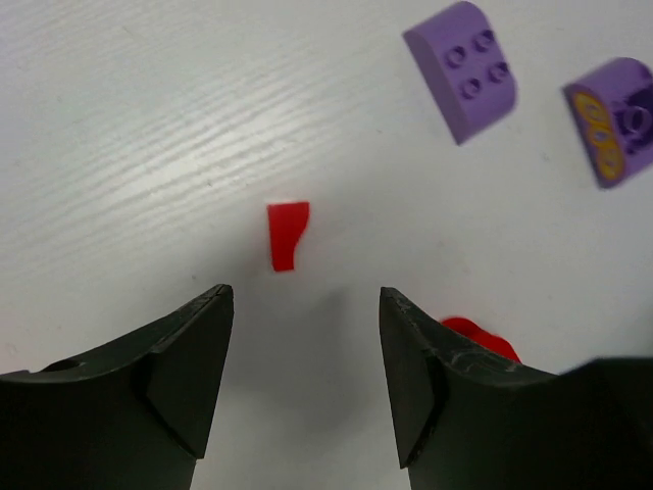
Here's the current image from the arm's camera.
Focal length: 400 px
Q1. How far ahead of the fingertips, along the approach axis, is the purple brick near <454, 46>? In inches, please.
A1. about 4.2in

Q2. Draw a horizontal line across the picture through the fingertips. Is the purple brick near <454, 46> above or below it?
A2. above

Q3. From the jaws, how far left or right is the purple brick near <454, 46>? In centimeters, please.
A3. 6.7cm right

